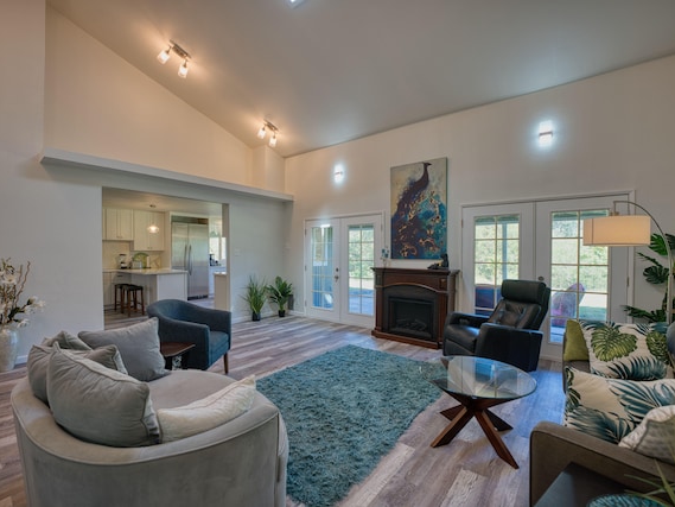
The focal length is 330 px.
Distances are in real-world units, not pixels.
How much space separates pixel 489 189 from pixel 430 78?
1574mm

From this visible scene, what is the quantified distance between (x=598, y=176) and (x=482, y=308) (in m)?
1.96

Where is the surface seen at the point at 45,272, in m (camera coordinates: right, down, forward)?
(-3.47, 0.23, 3.79)

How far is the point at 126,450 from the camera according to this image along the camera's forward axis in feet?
3.36

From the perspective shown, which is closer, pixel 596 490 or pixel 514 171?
pixel 596 490

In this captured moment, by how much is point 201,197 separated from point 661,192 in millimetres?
5842

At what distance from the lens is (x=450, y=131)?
4.58m

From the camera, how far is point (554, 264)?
12.7 feet

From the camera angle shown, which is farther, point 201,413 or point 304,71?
point 304,71

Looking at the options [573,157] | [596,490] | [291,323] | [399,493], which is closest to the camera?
[596,490]

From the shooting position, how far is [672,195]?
10.8 feet

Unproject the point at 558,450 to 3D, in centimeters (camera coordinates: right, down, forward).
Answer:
(82, 74, 124)

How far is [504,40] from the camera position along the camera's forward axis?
3350mm

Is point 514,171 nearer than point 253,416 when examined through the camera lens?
No

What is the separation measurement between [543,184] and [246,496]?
425cm

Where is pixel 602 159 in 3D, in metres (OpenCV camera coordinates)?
(2.85, -1.01, 3.60)

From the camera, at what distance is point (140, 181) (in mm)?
4579

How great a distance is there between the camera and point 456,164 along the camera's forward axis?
4546 millimetres

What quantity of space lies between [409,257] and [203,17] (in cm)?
404

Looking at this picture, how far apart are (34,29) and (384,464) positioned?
5.66 m

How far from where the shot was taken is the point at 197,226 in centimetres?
885

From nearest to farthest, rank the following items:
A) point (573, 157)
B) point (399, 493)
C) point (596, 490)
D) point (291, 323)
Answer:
point (596, 490), point (399, 493), point (573, 157), point (291, 323)

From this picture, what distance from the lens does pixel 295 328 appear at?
5394mm
